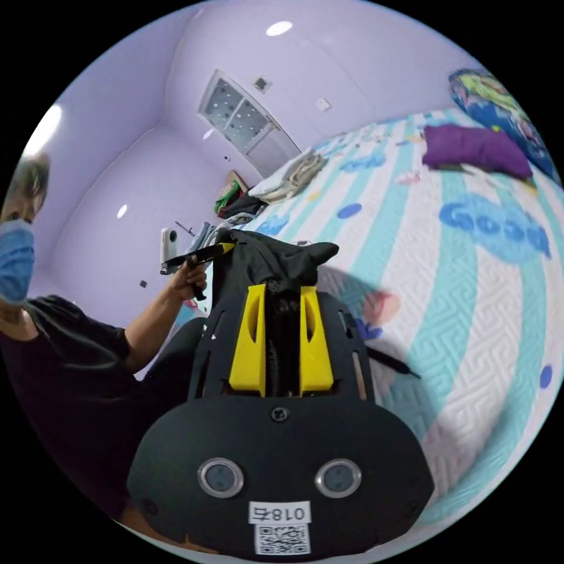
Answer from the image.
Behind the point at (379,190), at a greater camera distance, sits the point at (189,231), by 202.7cm.
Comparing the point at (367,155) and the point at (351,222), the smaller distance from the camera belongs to the point at (351,222).
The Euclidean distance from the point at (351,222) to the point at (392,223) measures 9.4cm.
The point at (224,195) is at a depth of 227.7cm.
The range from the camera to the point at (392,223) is 24.9cm.
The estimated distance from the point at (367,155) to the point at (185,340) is 93.3cm.
